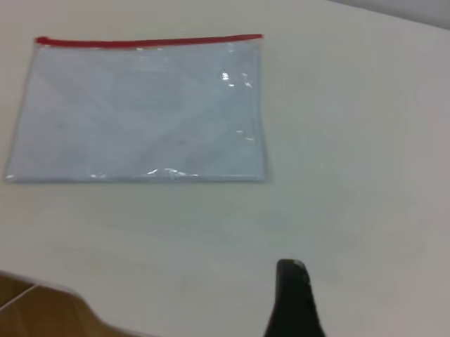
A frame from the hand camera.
The bag seen at (141,113) width? (Unit: inches) Leave out the unit. 12.3
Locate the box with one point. not found
